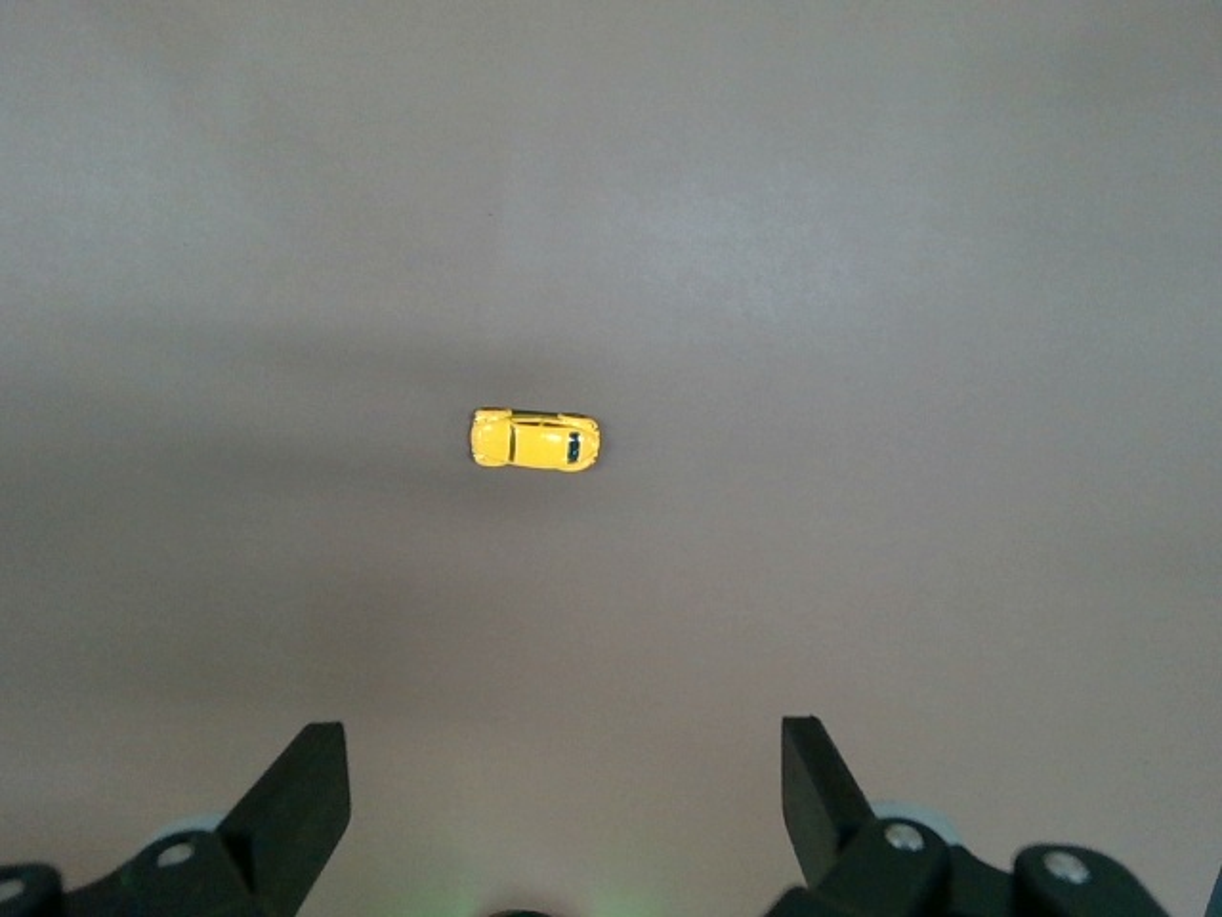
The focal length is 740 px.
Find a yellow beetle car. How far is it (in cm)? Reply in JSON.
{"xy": [506, 438], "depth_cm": 59.0}
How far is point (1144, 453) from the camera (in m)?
0.630
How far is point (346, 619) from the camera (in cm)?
66.1
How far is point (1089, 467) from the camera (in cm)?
63.3
